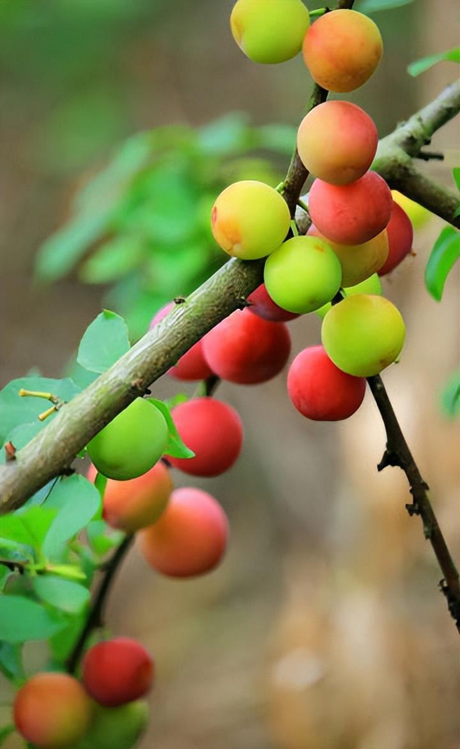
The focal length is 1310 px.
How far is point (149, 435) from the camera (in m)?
0.400
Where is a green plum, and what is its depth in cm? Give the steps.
Position in the image: (363, 334)
Edges: (328, 356), (399, 312)
Apparent size = sqrt((399 - 328)^2 + (356 - 312)^2) = 84 px
Real size ≈ 2.6 cm
Distance = focal length * real size / apparent size = 1310 * 2.6 / 84 = 40.5 cm
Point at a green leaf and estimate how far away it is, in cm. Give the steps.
Position in the image: (70, 512)
Edges: (48, 556), (86, 479)
Apparent size = sqrt((86 - 48)^2 + (556 - 479)^2) = 86 px
Real size ≈ 2.6 cm
Distance = focal length * real size / apparent size = 1310 * 2.6 / 86 = 39.6 cm
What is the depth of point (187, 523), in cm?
55.9
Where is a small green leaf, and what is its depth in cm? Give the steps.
Position in the image: (103, 342)
Edges: (88, 369), (119, 315)
Apparent size = sqrt((119 - 88)^2 + (369 - 315)^2) = 62 px
Real size ≈ 2.0 cm
Distance = focal length * real size / apparent size = 1310 * 2.0 / 62 = 42.3 cm
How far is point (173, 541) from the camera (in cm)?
55.9
